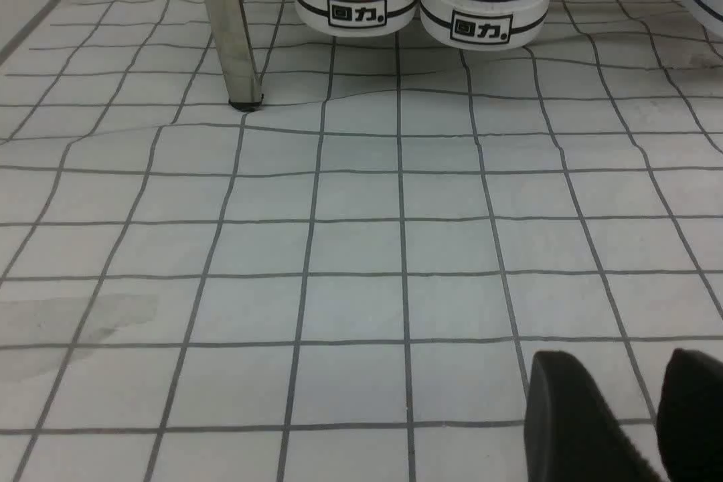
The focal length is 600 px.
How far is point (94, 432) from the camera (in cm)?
23.3
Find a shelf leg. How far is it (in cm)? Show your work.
Location: (234, 53)
Endpoints: (219, 58), (252, 50)
Span in the image = sqrt((252 - 219)^2 + (58 - 50)^2) = 34 px
Real span ≈ 2.1 cm
Distance = focal length * real span / span in the image = 600 * 2.1 / 34 = 37.1 cm
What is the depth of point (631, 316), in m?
0.276
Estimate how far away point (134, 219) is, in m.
0.319
